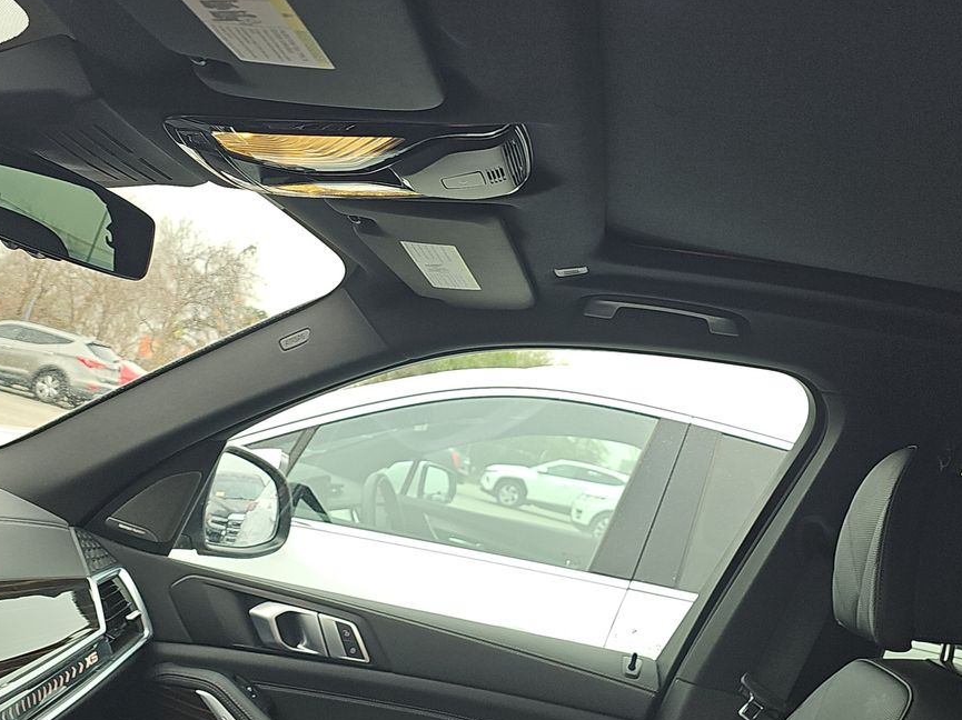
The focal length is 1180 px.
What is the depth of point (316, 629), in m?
1.663
